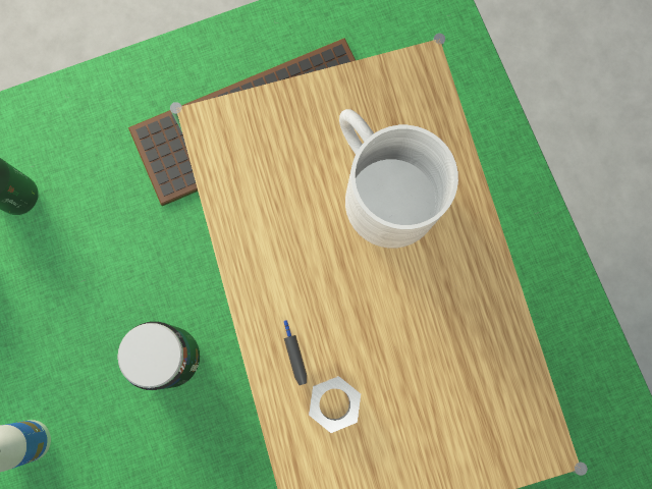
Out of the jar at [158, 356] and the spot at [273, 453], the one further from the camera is the jar at [158, 356].
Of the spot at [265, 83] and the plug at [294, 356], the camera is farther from the spot at [265, 83].
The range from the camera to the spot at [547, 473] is 61.3 centimetres.
